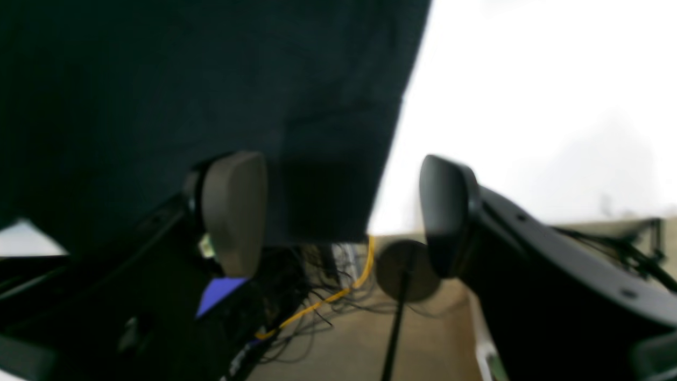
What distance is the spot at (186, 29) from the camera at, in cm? 17.9 cm.
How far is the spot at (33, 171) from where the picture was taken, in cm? 24.1 cm.
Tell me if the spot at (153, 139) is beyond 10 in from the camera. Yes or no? No.
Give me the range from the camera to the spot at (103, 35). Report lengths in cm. 19.3 cm.
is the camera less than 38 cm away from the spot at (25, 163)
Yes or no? Yes.
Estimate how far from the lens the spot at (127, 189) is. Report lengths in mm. 226 mm.
